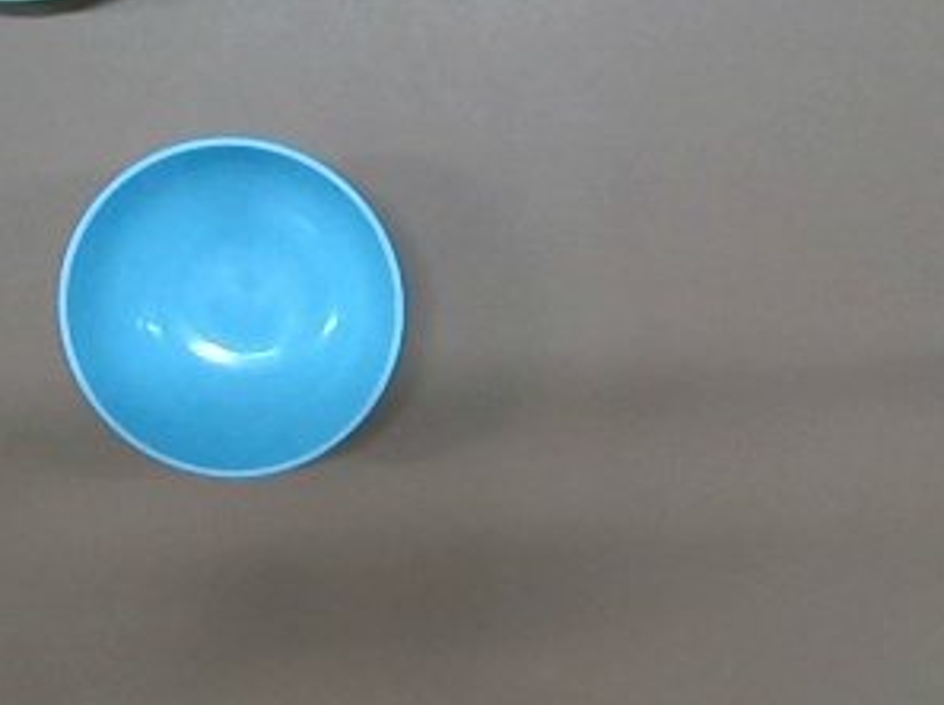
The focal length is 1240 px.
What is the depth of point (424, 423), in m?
0.545
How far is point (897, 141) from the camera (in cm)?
52.5
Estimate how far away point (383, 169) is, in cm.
52.4
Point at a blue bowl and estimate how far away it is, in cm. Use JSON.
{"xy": [233, 309], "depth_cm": 52.1}
